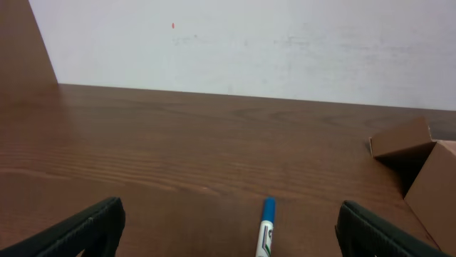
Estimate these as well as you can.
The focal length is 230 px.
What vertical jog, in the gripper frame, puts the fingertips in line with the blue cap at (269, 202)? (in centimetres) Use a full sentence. The TCP, moving up or down in the gripper's frame to center on the blue cap at (269, 202), needs to go 15 cm down.
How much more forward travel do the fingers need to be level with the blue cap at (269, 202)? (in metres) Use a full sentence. Ignoring sideways offset, the blue cap at (269, 202) is ahead of the fingertips along the tool axis by 0.16 m.
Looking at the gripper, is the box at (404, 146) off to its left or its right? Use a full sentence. Compared with the jaws, the box at (404, 146) is off to the right.
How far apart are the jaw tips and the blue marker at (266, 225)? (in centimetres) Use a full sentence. Right now, the blue marker at (266, 225) is 19 cm from the gripper tips.
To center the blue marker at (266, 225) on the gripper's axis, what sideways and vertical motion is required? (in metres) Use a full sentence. The alignment correction needed for the blue marker at (266, 225) in the gripper frame is 0.04 m to the right and 0.15 m down.
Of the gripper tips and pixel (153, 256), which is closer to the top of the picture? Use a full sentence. The gripper tips are closer to the top edge than pixel (153, 256).
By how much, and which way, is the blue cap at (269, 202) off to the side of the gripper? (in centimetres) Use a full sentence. The side-to-side move that centers the gripper on the blue cap at (269, 202) is 5 cm to the right.
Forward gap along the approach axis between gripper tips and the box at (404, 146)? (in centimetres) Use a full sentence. Only counting the approach direction, the box at (404, 146) is forward of the fingertip plane by 21 cm.
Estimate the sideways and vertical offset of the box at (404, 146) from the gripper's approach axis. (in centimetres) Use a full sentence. The alignment correction needed for the box at (404, 146) in the end effector's frame is 25 cm to the right and 9 cm down.
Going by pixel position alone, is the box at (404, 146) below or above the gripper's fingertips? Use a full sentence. In the picture, the box at (404, 146) is above the gripper's fingertips.
